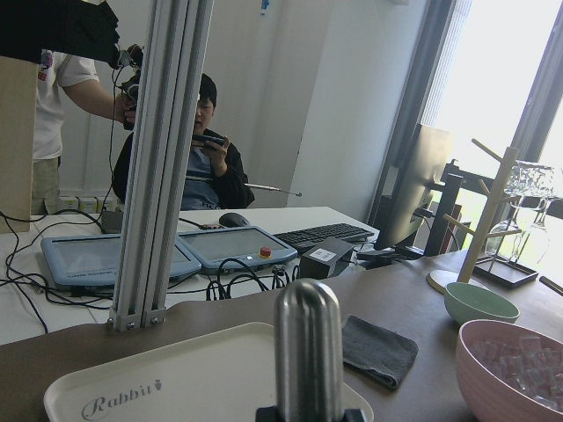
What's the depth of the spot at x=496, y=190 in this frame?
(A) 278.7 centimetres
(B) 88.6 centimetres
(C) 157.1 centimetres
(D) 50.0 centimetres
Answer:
B
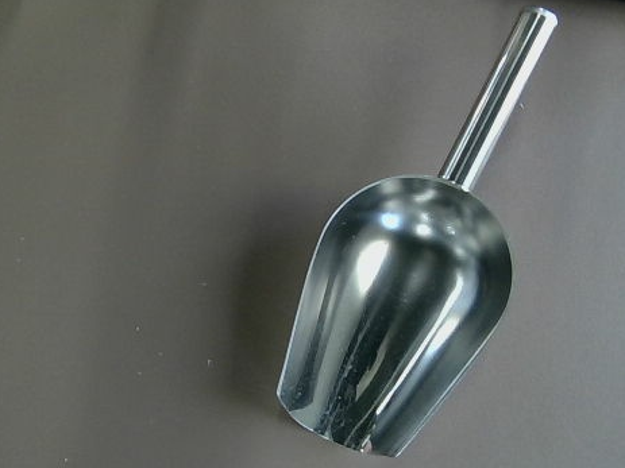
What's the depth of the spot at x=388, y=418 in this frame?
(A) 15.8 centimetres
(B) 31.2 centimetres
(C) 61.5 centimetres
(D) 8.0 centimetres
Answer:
B
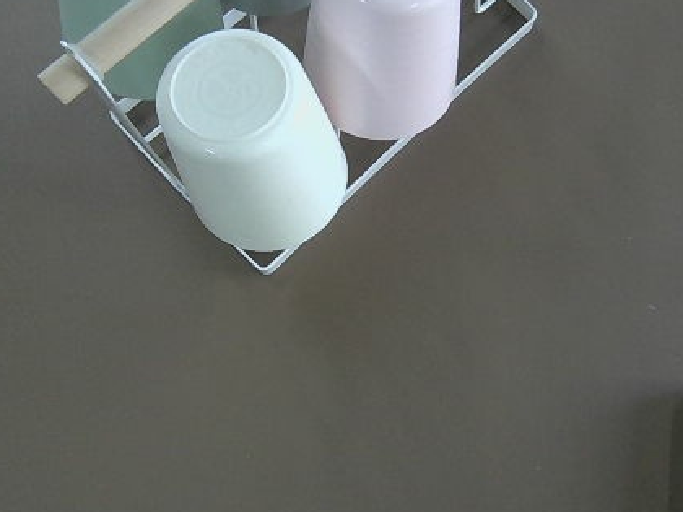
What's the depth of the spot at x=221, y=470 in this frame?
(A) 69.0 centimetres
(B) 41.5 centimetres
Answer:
B
